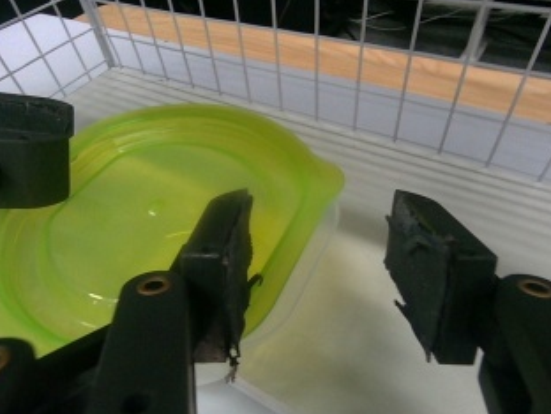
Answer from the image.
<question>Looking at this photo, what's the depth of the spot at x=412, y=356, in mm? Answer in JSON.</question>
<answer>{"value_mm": 143}</answer>
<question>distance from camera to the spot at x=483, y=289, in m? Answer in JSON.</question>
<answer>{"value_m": 0.071}</answer>
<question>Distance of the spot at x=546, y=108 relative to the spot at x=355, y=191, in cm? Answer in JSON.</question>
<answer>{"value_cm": 19.4}</answer>
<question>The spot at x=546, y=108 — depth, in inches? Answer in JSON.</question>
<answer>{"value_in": 11.2}</answer>
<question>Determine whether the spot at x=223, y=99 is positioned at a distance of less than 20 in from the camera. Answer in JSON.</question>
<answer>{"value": true}</answer>
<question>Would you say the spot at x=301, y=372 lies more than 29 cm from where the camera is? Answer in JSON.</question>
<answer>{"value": false}</answer>
